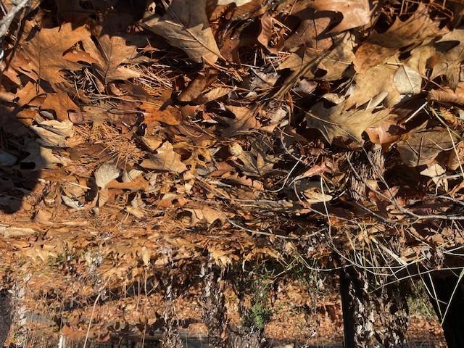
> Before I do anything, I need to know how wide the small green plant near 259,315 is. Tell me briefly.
Close to 12.6 centimetres.
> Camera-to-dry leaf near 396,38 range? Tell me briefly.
It's roughly 79.0 centimetres from the lens.
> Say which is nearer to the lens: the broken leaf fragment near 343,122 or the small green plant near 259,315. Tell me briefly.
Going with the broken leaf fragment.
